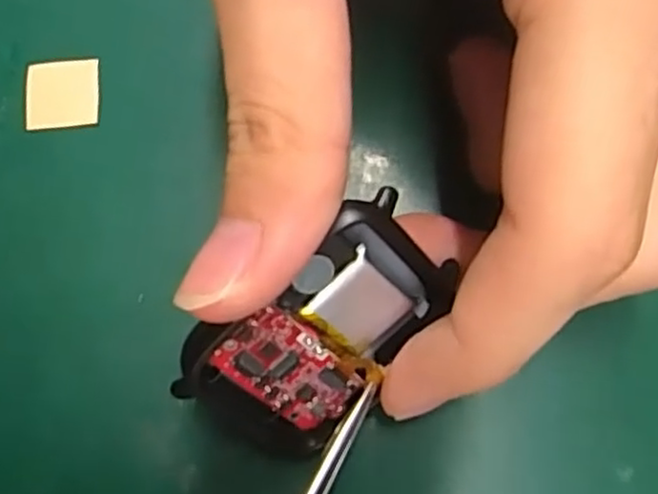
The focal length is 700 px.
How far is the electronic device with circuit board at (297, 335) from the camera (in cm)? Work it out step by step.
Edge pixels: (170, 388), (398, 194)
Actual span ≈ 5.3 cm
Span in the image = √((398 - 170)² + (388 - 194)²) = 299 px
Distance = focal length · actual span / span in the image = 700 · 5.3 / 299 = 12.4 cm
